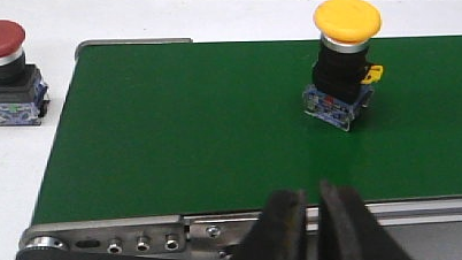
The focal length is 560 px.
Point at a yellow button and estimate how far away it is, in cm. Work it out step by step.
Location: (346, 20)
Opposite edges: (314, 20), (380, 20)
Size in the image = 380 - 314 = 66 px
Physical size ≈ 3.7 cm
Distance = focal length * physical size / size in the image = 560 * 3.7 / 66 = 31.4 cm
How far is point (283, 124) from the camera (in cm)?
35.3
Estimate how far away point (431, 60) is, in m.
0.410
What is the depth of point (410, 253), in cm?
37.3
